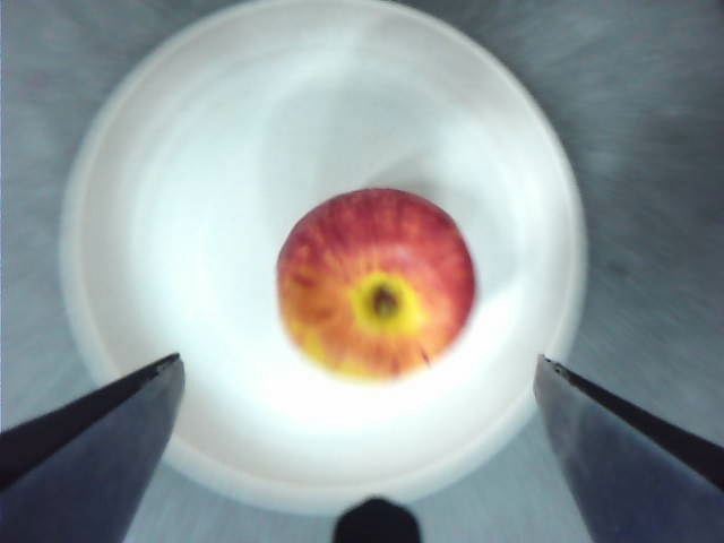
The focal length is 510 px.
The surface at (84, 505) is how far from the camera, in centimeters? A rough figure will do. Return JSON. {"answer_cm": 7}
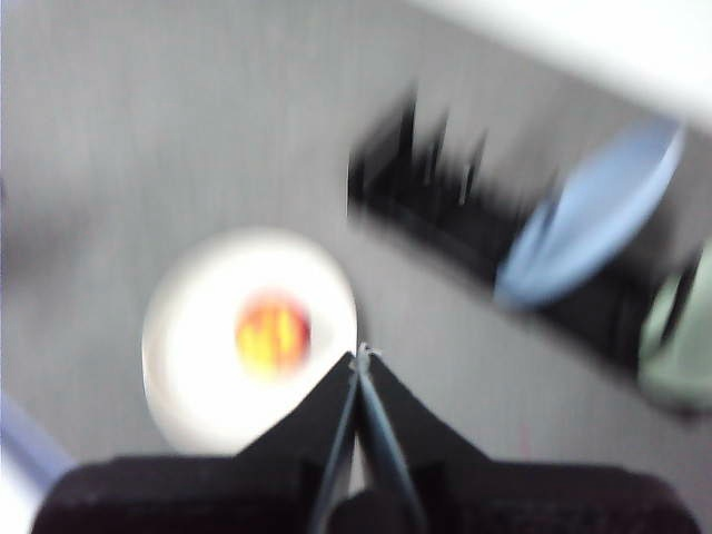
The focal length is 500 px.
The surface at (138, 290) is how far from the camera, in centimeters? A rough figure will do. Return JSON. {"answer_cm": 53}
